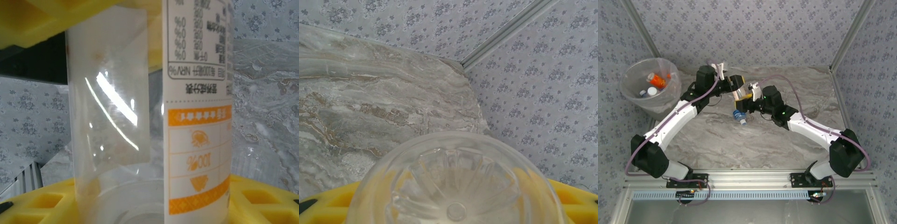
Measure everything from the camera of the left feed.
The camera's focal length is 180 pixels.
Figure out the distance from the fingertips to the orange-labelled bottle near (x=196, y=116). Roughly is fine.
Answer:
6 cm from the fingertips.
